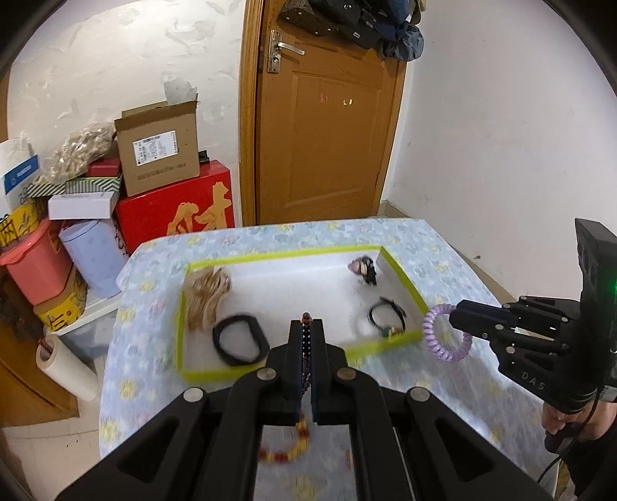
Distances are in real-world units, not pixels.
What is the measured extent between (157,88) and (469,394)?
1042 mm

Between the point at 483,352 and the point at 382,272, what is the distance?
199 mm

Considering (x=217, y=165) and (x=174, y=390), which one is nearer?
(x=174, y=390)

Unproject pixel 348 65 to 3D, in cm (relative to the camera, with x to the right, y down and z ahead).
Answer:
(19.5, -88.9, 76.5)

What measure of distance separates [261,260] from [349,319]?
5.39 inches

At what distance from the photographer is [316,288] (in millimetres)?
314

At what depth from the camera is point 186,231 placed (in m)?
0.739

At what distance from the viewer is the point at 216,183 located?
70.9 cm

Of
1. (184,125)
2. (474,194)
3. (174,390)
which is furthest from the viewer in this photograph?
(474,194)

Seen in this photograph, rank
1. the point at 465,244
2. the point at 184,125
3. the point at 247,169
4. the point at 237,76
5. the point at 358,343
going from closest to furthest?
the point at 358,343
the point at 184,125
the point at 237,76
the point at 247,169
the point at 465,244

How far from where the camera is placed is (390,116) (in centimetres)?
109.4

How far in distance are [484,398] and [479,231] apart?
1.159 m

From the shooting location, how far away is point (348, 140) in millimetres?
1053

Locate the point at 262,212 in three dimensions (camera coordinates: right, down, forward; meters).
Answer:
(-0.192, -0.232, 1.040)

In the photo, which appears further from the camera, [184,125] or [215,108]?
[215,108]

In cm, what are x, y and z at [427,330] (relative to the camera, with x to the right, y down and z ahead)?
(9.9, 5.3, 16.7)

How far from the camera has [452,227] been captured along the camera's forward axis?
1.175 m

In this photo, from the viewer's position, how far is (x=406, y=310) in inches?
11.58

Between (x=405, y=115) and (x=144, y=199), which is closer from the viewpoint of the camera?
(x=144, y=199)

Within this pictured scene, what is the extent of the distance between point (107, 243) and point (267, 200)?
687mm

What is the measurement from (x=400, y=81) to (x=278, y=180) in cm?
92.5

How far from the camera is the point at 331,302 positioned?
297mm

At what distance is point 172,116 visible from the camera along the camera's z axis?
0.492 meters
